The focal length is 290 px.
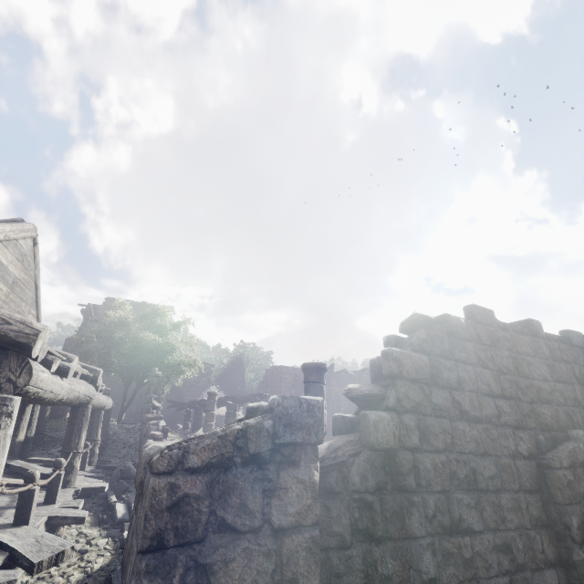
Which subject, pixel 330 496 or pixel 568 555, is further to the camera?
pixel 568 555

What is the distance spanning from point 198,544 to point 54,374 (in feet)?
15.9

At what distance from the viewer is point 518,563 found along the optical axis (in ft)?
11.9

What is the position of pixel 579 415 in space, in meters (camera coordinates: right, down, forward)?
(5.39, 2.31, 5.46)

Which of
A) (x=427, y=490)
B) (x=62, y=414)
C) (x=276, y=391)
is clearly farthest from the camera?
(x=276, y=391)

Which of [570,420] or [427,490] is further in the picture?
[570,420]

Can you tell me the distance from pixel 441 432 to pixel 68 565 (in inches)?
296

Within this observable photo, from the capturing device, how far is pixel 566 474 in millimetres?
4273

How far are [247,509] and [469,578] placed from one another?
2.94 meters

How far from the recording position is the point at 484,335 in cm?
501

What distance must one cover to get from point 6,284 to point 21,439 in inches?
225

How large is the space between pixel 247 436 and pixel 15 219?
31.2 feet

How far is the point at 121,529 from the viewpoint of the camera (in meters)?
6.96

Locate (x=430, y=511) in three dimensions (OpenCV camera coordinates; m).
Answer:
(1.57, 2.49, 3.31)

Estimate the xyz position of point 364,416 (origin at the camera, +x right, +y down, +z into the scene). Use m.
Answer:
(0.84, 1.45, 3.39)

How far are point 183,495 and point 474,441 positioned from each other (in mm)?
3864

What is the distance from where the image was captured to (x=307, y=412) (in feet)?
8.73

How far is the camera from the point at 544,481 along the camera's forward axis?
14.2 feet

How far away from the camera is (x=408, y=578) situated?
2.92 m

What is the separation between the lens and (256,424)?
2475 millimetres

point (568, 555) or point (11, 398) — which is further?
point (568, 555)

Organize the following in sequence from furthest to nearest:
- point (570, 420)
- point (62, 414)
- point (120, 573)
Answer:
1. point (62, 414)
2. point (570, 420)
3. point (120, 573)

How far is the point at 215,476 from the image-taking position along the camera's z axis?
2.21m
